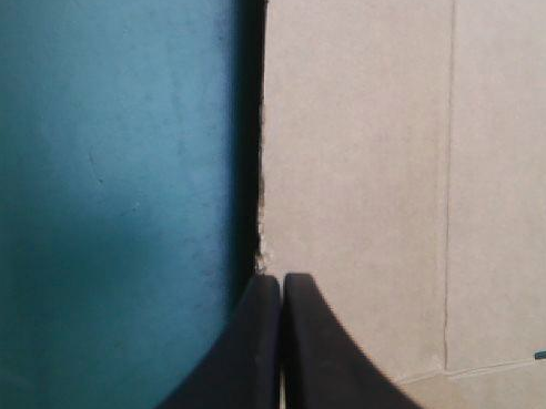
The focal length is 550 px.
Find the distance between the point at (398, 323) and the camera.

245mm.

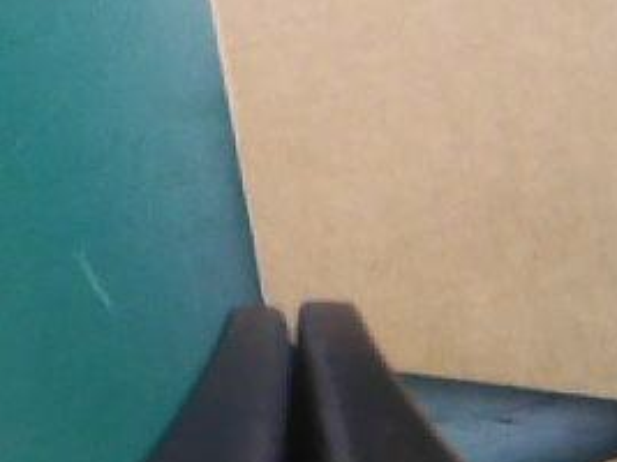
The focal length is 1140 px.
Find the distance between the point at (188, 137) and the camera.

306mm.

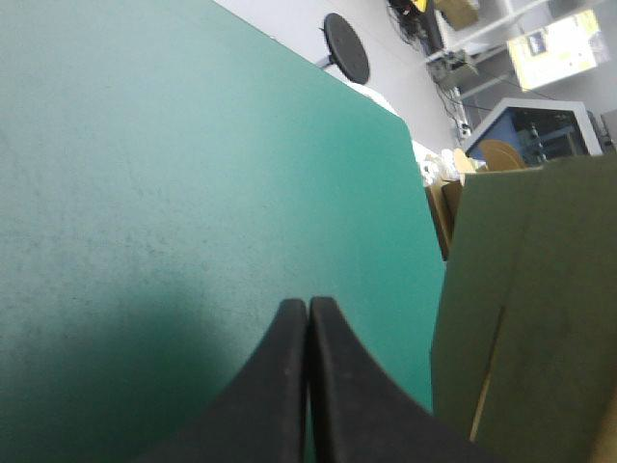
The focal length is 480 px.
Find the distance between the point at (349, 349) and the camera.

90mm.

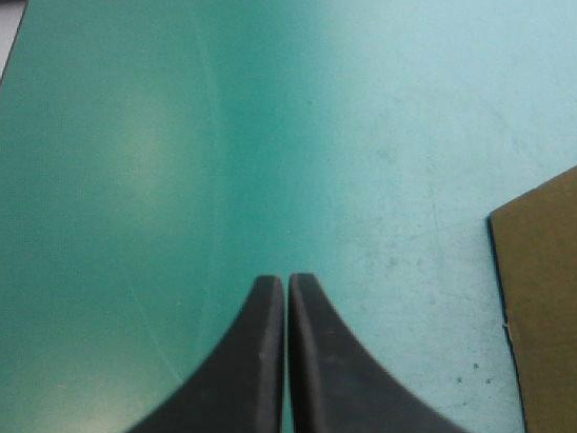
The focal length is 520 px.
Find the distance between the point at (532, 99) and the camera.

391mm.

